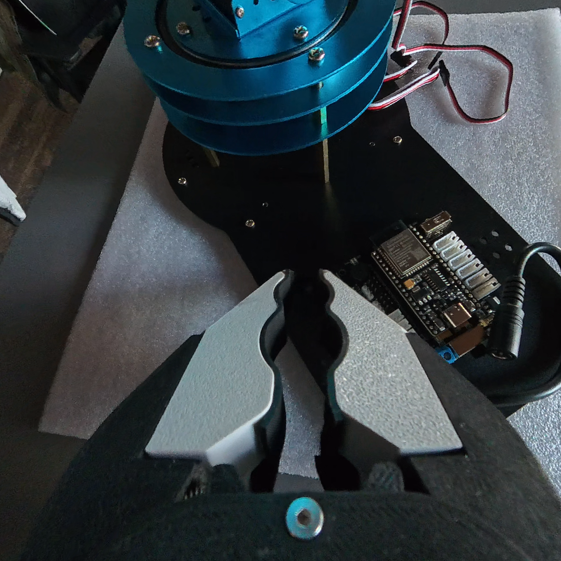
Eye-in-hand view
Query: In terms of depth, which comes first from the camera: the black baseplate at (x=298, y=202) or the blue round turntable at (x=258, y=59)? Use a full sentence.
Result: Comparing the black baseplate at (x=298, y=202) with the blue round turntable at (x=258, y=59), the nearer to the camera is the blue round turntable.
